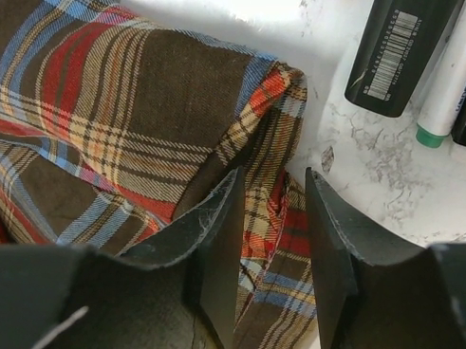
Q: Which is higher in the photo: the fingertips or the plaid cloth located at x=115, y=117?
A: the plaid cloth located at x=115, y=117
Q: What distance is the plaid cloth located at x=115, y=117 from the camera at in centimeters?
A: 15.0
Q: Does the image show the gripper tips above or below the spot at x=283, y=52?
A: below
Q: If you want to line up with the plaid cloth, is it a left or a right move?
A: left
